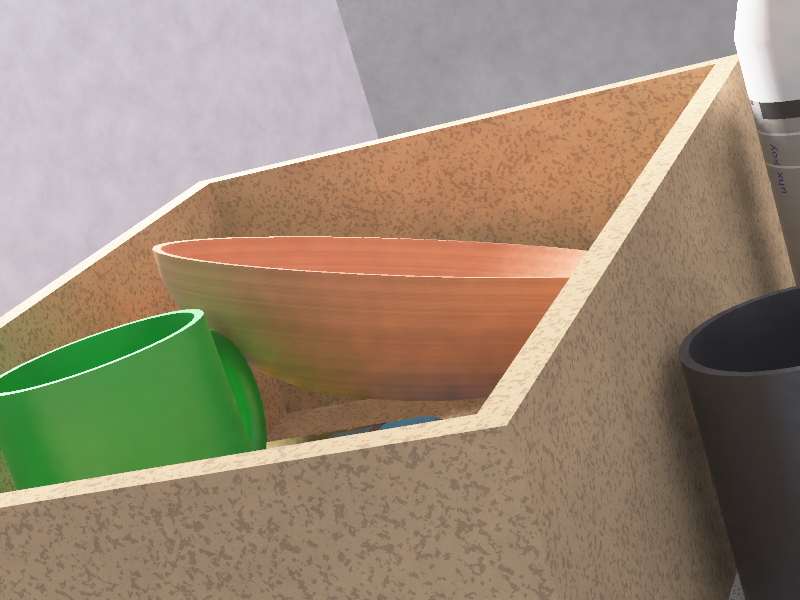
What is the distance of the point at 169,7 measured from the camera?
386.4 centimetres

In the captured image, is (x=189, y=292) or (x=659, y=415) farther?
(x=189, y=292)

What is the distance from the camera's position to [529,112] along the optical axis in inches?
29.57

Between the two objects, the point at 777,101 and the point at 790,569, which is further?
the point at 777,101

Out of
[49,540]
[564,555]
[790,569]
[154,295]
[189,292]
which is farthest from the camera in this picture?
[154,295]

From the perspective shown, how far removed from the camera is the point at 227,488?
0.416m

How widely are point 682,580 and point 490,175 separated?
305 millimetres

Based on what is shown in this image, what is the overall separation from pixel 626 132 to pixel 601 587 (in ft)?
1.138

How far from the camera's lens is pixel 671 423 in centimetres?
51.4

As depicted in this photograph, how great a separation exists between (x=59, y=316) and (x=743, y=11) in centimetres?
28.3

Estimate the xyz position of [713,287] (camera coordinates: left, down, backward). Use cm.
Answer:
(-10.6, -0.4, -59.7)

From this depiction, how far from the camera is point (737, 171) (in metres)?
0.669

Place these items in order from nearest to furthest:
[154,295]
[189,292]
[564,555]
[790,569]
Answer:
[564,555] → [790,569] → [189,292] → [154,295]

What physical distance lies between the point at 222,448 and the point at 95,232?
3217 millimetres

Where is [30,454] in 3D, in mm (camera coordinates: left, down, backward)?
(113, 47, -535)

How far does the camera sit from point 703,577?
516mm

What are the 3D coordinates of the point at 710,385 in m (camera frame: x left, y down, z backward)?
(-0.087, 0.024, -0.493)

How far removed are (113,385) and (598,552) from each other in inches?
6.66

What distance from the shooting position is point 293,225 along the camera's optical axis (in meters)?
0.805

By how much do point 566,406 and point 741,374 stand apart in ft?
0.254

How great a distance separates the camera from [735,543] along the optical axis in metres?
0.516

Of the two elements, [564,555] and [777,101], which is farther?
[777,101]

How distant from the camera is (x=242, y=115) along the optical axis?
13.140 feet
